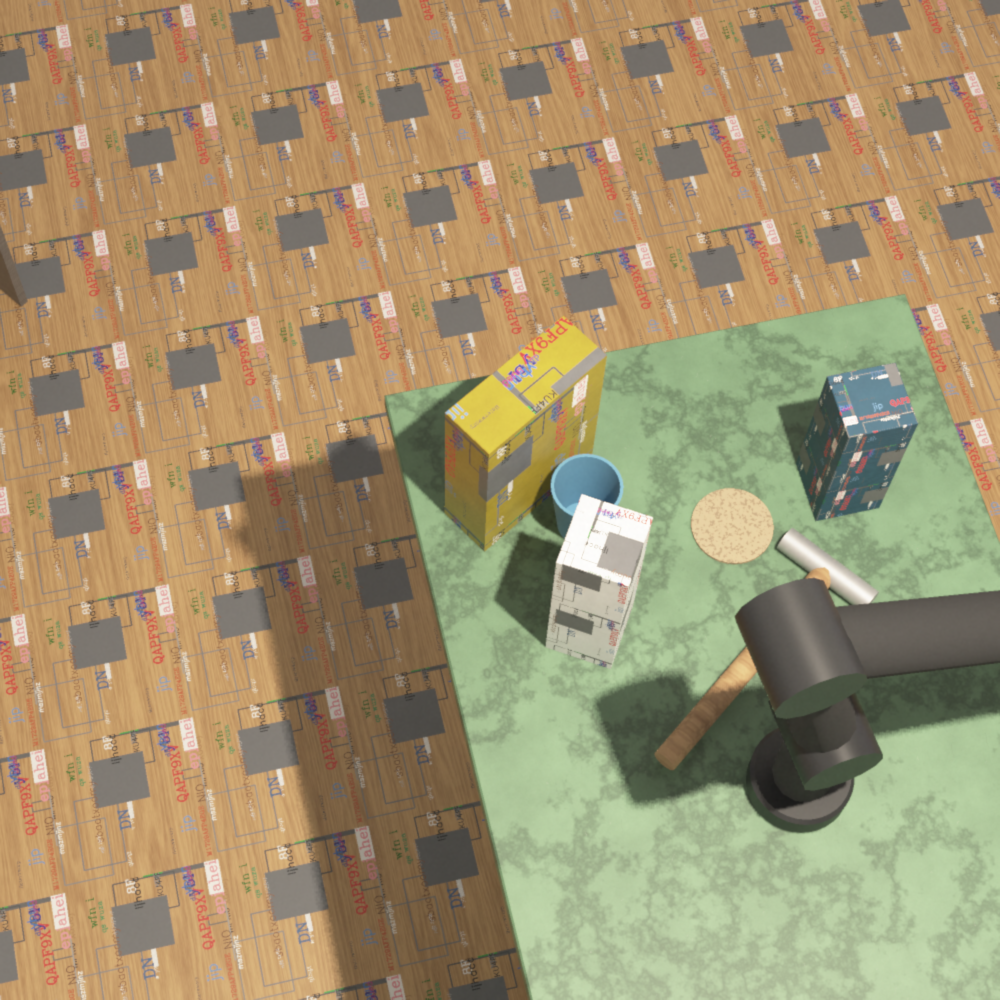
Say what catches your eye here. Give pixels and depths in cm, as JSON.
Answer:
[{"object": "coaster", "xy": [732, 526], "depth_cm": 206.6}, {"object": "hammer", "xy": [743, 663], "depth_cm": 197.7}]

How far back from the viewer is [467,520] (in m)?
2.025

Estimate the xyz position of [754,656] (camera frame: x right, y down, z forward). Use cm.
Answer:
(20.0, 12.3, 155.2)

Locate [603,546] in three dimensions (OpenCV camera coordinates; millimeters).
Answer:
(95, 43, 1822)

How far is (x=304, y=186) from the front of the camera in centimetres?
319.9

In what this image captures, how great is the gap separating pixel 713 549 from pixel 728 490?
7.1 centimetres

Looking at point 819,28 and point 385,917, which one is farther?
point 819,28

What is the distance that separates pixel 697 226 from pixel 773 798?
1.472 m

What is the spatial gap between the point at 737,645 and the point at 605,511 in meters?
0.265

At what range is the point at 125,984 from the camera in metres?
2.636

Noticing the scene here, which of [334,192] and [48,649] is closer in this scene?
[48,649]

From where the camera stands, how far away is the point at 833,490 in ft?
6.600

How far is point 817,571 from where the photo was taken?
6.640ft

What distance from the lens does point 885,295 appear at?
3.137 meters

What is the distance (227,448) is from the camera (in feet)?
9.805

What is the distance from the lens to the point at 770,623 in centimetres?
153.6

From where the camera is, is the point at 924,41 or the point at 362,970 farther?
the point at 924,41

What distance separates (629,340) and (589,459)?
110.9cm
